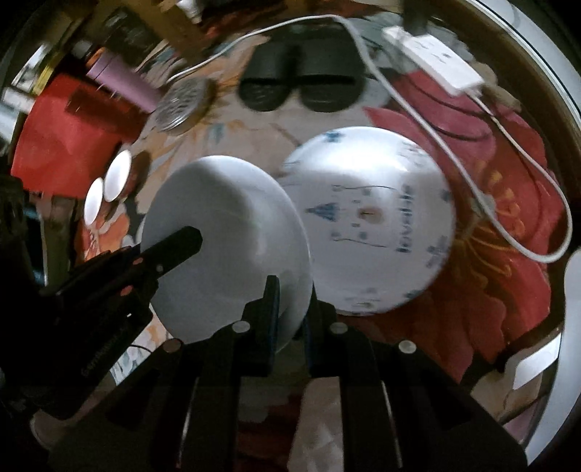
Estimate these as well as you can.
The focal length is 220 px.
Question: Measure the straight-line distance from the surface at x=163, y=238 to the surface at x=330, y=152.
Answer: Roughly 18.4 centimetres.

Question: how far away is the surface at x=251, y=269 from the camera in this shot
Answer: Maybe 14.3 centimetres.

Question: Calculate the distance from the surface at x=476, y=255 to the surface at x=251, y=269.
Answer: That's roughly 25.8 centimetres.

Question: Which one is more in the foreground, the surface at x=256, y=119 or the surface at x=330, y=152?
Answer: the surface at x=330, y=152

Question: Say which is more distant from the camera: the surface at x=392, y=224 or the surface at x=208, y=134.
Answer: The more distant is the surface at x=208, y=134.

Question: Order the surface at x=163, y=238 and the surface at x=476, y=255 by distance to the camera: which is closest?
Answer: The surface at x=163, y=238 is closest.

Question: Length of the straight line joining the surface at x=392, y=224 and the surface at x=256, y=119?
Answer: The distance is about 25.6 centimetres.

